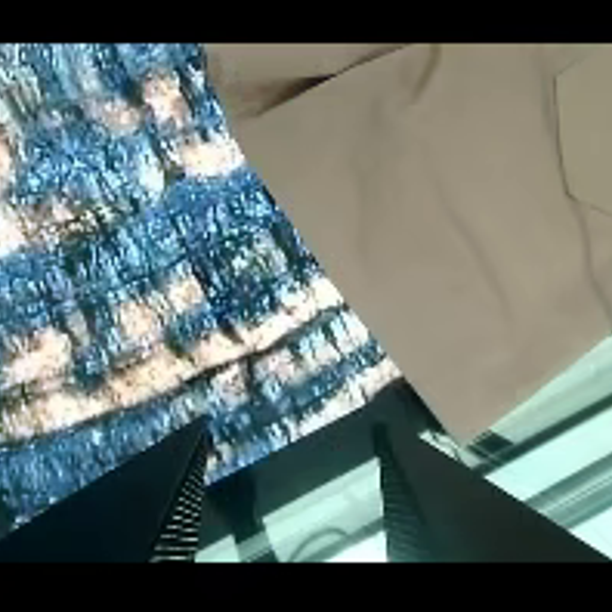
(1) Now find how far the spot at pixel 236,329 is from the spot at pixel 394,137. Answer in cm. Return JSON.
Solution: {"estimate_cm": 13.0}
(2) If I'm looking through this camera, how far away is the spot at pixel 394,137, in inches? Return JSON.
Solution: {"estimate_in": 15.5}
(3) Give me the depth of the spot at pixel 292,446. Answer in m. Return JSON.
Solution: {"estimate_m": 0.400}
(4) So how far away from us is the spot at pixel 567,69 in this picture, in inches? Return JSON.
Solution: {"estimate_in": 15.9}
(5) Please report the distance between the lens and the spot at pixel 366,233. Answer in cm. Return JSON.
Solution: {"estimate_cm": 39.4}
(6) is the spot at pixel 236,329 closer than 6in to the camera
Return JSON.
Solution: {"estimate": false}
